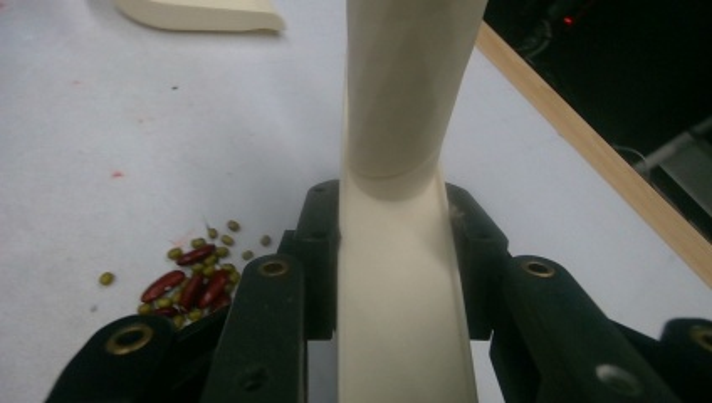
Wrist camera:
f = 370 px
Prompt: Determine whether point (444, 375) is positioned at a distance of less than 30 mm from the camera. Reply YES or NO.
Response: NO

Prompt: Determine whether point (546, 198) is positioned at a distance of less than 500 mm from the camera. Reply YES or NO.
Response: YES

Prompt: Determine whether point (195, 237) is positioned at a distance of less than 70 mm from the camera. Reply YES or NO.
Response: NO

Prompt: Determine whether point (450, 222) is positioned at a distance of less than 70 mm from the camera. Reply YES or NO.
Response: NO

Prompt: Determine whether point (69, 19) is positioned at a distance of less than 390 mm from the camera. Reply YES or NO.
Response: YES

